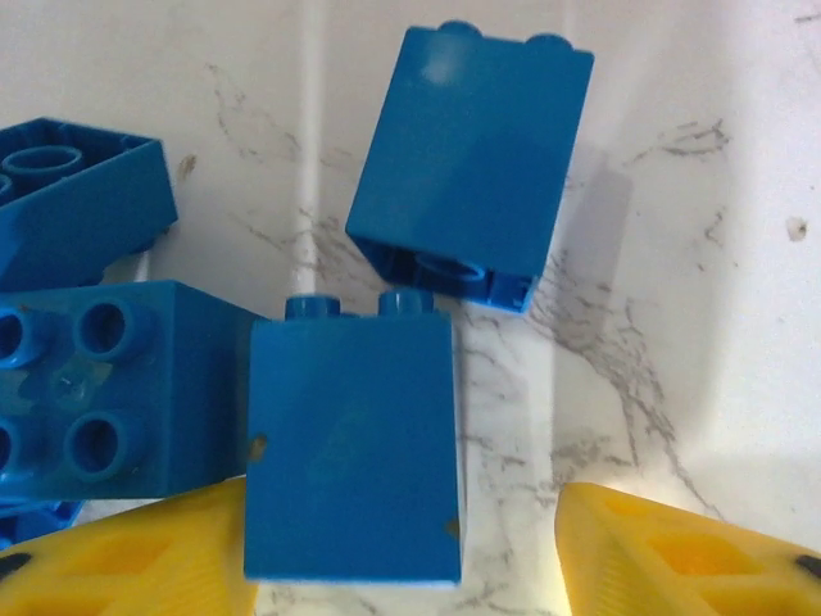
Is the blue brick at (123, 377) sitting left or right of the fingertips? My answer: left.
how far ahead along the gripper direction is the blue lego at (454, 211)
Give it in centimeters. Around 0.7 cm to go.
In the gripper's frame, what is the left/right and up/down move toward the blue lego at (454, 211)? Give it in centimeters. It's 0.6 cm right and 5.3 cm up.
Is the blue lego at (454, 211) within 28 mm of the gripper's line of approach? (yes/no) no
